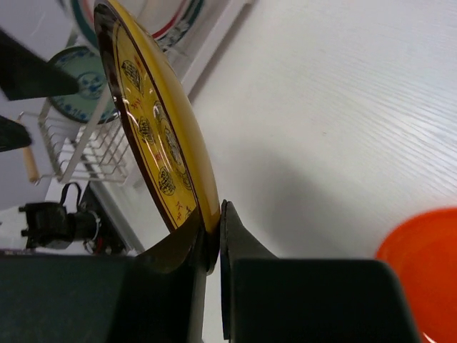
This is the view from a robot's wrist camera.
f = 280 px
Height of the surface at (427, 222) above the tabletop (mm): 15
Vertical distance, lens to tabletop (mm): 320
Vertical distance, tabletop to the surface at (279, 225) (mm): 0
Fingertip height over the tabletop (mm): 206
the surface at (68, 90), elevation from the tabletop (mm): 215
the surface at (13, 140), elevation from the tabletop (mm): 265
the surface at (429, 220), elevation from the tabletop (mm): 16
